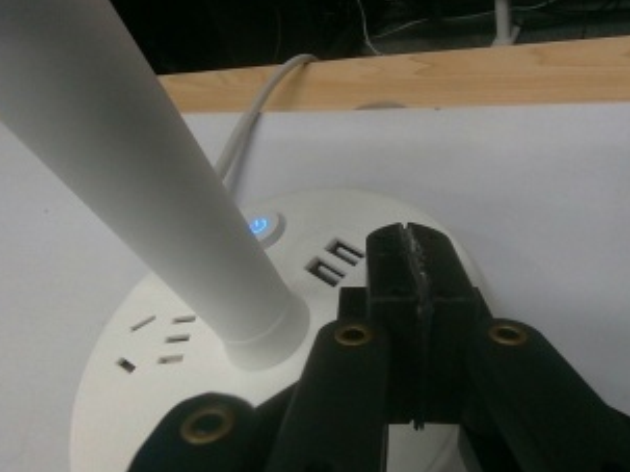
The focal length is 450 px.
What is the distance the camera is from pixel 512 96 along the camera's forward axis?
0.25 m

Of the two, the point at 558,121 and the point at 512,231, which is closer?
the point at 512,231

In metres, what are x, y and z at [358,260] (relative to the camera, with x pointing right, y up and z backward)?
(0.013, -0.007, -0.130)

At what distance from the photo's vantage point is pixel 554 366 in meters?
0.06

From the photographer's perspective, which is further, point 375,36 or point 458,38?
point 375,36

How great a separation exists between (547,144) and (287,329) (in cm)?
13.9

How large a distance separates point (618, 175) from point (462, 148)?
0.06 m

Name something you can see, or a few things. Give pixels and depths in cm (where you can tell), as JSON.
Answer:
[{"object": "stem", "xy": [115, 161], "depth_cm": 7.3}, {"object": "small button", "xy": [263, 225]}, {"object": "USB ports", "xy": [335, 260], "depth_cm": 13.2}]

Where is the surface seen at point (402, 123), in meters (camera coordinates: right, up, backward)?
(0.044, 0.057, -0.225)

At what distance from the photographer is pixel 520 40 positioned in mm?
1451

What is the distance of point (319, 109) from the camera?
12.11 inches

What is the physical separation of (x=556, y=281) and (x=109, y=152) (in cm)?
13.0

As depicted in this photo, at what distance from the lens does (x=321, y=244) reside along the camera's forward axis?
139mm

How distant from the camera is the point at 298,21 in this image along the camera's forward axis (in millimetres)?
1484

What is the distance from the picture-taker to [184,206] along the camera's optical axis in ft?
0.27

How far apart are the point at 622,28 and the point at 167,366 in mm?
1694

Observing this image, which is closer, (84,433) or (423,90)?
(84,433)

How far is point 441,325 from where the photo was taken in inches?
2.89
